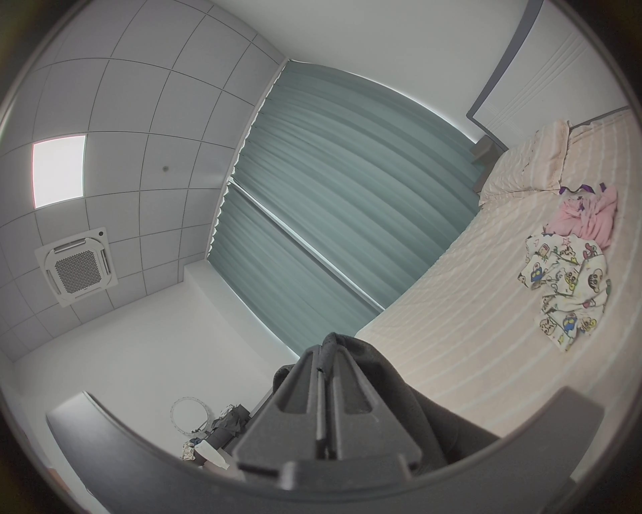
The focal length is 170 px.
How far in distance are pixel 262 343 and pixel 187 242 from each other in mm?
1935

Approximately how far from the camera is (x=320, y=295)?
2.02 metres

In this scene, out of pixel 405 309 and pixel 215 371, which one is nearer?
pixel 405 309

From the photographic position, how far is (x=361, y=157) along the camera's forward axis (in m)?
1.45

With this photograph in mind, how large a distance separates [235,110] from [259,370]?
346.1cm

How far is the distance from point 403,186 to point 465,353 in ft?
4.49

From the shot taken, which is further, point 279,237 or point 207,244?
point 207,244

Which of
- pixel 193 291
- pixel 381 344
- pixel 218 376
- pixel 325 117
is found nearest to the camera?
pixel 381 344

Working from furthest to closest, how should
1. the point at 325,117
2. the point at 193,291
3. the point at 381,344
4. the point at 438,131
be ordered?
1. the point at 193,291
2. the point at 325,117
3. the point at 438,131
4. the point at 381,344

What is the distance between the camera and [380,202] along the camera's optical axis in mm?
1495

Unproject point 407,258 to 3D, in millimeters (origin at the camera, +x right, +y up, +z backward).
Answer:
(813, -7, -1515)

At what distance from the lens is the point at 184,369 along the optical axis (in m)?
1.69

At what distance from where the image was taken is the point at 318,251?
6.173 ft

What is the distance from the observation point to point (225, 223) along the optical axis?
7.934ft

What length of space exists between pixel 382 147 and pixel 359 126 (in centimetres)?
30.9

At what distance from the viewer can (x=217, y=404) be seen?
62.77 inches

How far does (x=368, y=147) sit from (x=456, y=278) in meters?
1.31

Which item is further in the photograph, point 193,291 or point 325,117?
point 193,291

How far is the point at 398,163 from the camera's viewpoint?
4.394 ft

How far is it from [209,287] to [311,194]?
220.3cm

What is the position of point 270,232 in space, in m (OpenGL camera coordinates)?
(-0.628, 0.305, -2.097)

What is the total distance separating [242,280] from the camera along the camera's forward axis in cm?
254.9

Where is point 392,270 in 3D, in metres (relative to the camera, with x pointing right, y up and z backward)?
(0.697, -0.131, -1.607)
